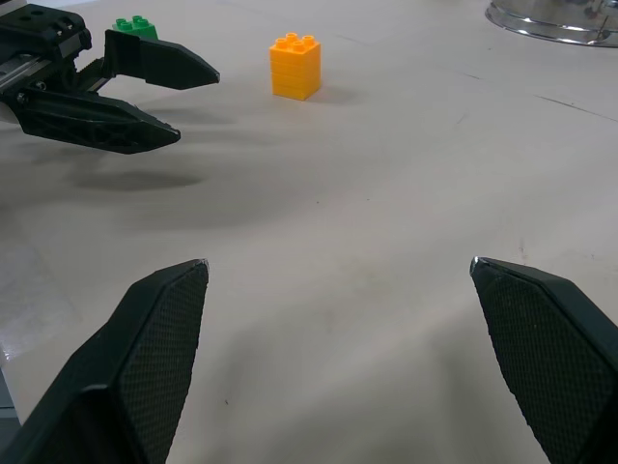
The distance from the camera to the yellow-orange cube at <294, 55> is 27.6 cm.
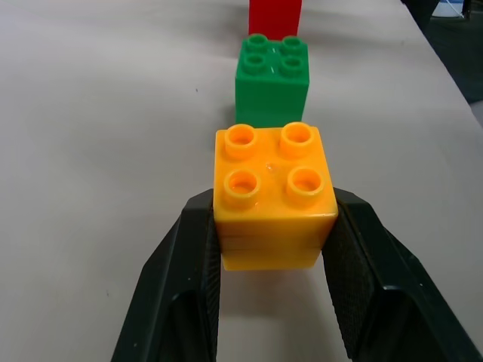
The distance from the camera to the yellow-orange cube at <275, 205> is 7.7 cm.
